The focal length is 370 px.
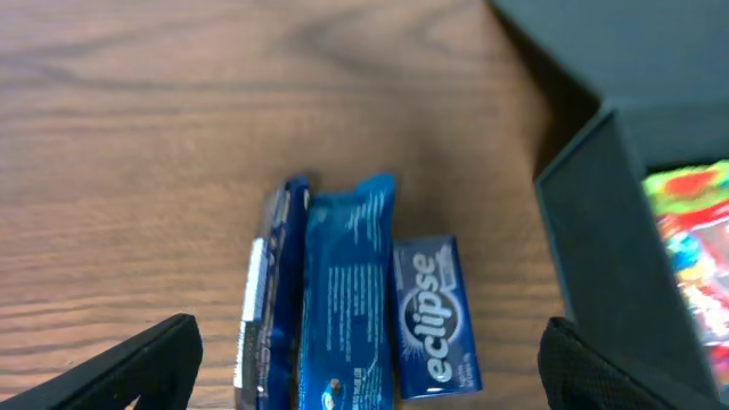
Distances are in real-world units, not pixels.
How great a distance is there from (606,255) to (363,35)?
21.6 cm

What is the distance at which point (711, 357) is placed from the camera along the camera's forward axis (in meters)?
0.12

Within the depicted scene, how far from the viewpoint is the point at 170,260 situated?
221 mm

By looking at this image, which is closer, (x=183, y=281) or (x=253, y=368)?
(x=253, y=368)

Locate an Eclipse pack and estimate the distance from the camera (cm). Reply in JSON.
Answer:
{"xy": [431, 313], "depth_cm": 18.4}

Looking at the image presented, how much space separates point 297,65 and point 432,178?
129mm

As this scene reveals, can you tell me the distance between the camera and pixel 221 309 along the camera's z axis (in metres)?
0.21

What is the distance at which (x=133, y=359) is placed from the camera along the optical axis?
0.07 metres

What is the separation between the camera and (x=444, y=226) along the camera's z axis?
22.4cm

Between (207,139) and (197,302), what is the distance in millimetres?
108

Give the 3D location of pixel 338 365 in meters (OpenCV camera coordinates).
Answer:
(-0.012, 0.070, 0.163)

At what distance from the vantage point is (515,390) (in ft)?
0.63

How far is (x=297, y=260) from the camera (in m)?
0.20

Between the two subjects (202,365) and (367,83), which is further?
(367,83)

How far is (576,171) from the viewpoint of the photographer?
0.19 m

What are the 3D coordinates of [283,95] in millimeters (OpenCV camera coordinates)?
(-59, -78, 260)

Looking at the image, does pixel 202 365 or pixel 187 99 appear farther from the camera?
pixel 187 99

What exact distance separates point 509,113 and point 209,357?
239mm
